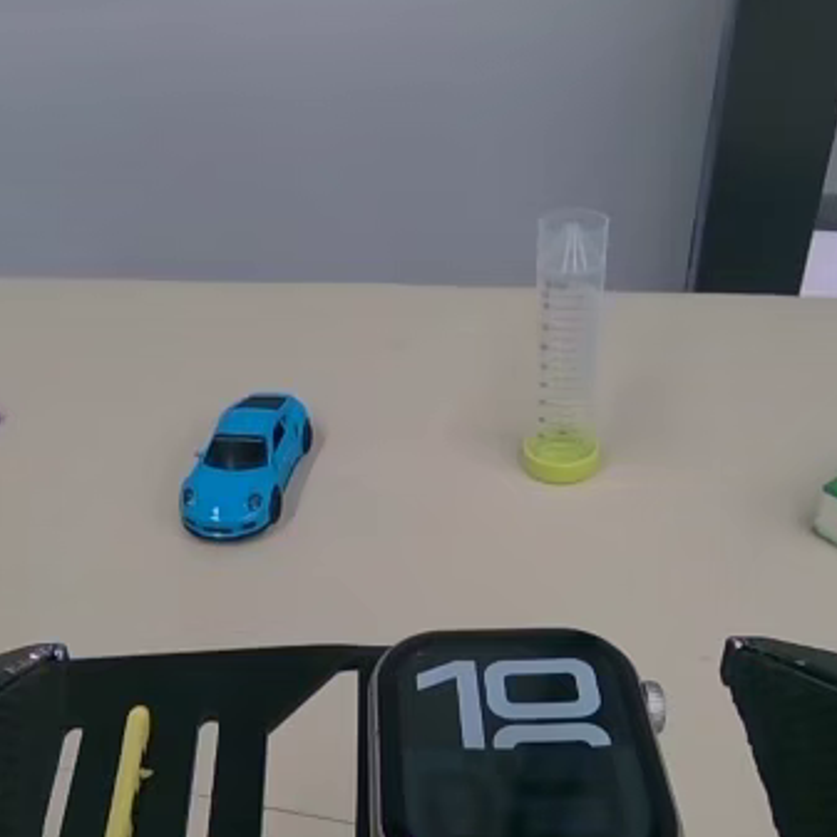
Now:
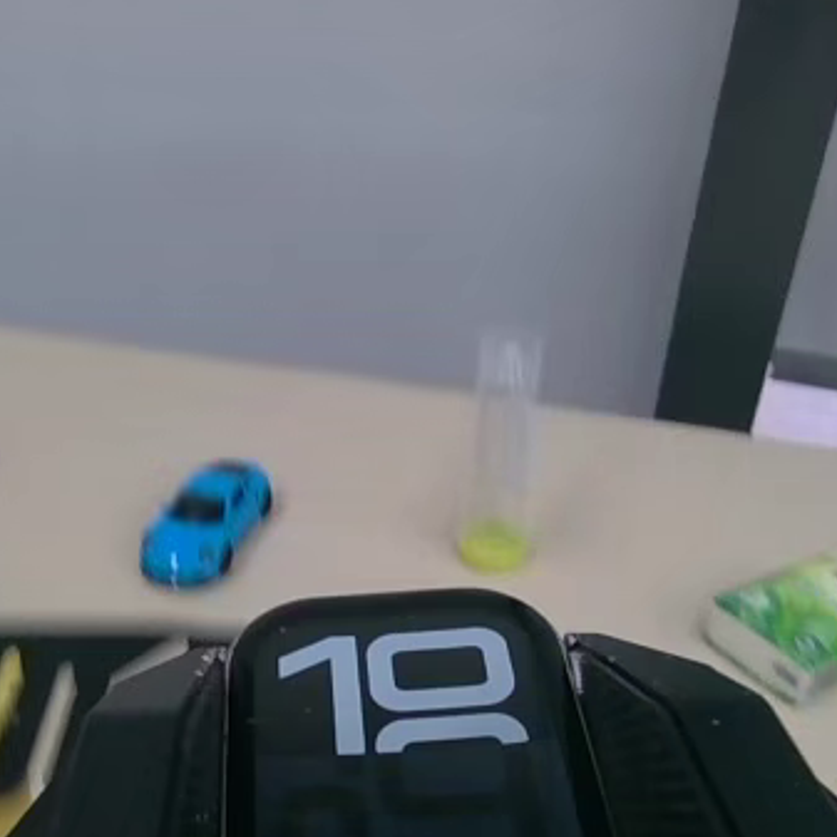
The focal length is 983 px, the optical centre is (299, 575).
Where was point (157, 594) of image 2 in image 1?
[206, 553]
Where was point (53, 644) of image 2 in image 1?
[169, 679]
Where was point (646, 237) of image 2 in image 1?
[668, 92]
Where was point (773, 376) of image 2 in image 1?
[815, 229]
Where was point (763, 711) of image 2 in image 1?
on the gripper
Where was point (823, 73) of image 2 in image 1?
out of view
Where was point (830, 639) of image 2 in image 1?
out of view
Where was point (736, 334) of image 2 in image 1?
[778, 188]
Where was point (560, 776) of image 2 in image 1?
on the gripper
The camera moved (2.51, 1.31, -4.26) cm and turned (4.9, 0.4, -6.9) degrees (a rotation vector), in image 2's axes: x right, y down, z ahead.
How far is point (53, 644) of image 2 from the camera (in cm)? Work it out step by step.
Same point in image 1: (169, 679)
Lens distortion: small
Corrected for the turn = (169, 679) rotated by (-4.9, -0.4, 6.9) degrees = (144, 748)
Shift in y = 748 - 644 = 104 px
Pixels from centre = 748 - 575 = 173 px
Depth = (focal length × move down - pixels from centre × move ahead) / shift = (983 × 1.31 - 173 × (-4.26)) / 104 = (1287.73 - (-736.98)) / 104 = 2024.71 / 104 = 19.5 cm
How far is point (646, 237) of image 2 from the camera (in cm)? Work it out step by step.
Same point in image 1: (668, 92)
Lens distortion: too large to triangulate
Depth by eye ≈ 80.6 cm
